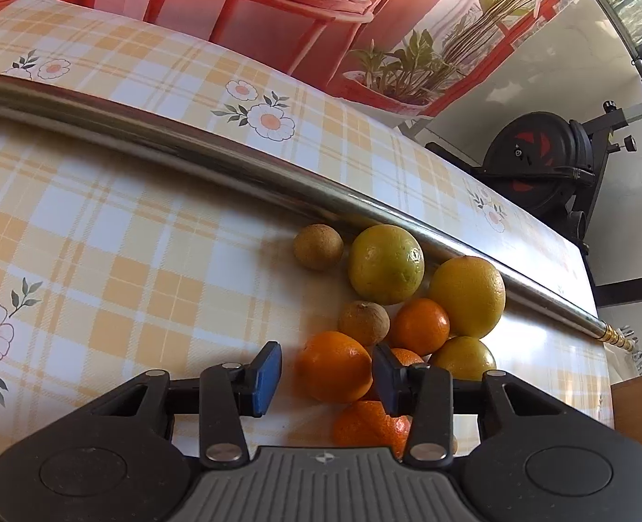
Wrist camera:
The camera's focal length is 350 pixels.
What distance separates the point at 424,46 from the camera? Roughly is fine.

About 70cm

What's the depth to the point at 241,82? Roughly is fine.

About 25cm

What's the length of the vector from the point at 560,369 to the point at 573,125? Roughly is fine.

About 103cm

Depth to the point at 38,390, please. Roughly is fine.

About 11cm

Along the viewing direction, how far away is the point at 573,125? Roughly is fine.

About 90cm

